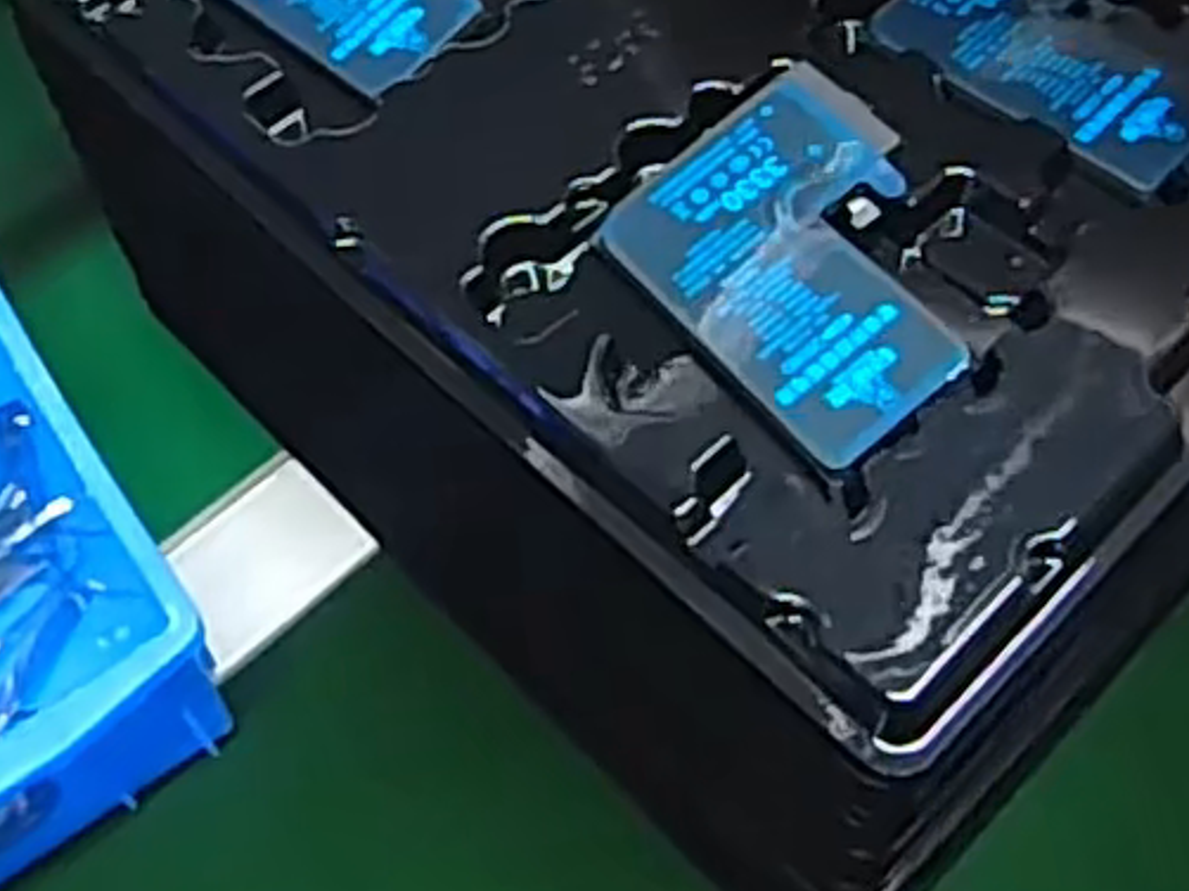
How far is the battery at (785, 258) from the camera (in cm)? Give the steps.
Endpoints: (695, 139), (936, 399)
Physical span ≈ 7.0 cm
Span in the image = √((936 − 695)² + (399 − 139)²) = 355 px
Focal length ≈ 1470 px
Distance = focal length × physical span / span in the image = 1470 × 7.0 / 355 = 29.0 cm
